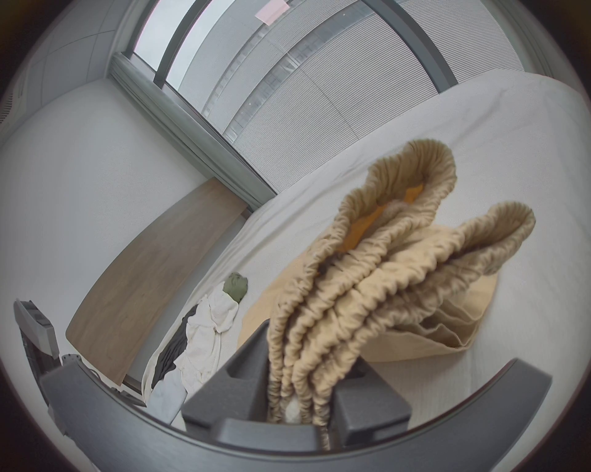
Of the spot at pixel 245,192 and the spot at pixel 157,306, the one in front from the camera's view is the spot at pixel 157,306.
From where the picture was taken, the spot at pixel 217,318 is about 31 centimeters away.
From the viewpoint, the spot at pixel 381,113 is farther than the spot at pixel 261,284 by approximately 35 centimeters.
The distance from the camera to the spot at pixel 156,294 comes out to 66 centimeters.
